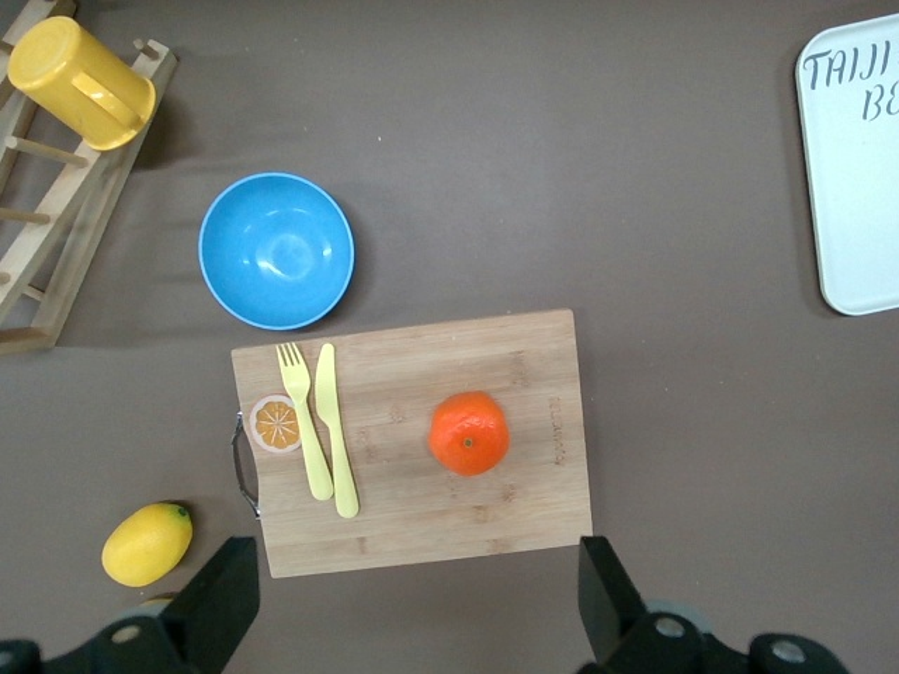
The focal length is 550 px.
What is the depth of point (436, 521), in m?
0.540
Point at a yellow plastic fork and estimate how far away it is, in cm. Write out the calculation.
Location: (295, 372)
Opposite edges: (287, 342), (326, 499)
Size in the image = √((326 − 287)² + (499 − 342)²) = 162 px
Real size ≈ 15.7 cm
Depth = focal length × real size / size in the image = 550 × 15.7 / 162 = 53.3 cm
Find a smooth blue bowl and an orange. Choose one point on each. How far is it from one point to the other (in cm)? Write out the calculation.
Smooth blue bowl: pixel (276, 238), depth ≈ 50.3 cm
Orange: pixel (469, 431), depth ≈ 46.8 cm
Gap across the image ≈ 24.9 cm
Depth gap = 50.3 − 46.8 = 3.5 cm
Straight-line distance = √(gap across the image² + depth gap²) = √(24.9² + 3.5²) = 25.1 cm
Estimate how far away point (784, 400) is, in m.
0.539
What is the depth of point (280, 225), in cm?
50.0
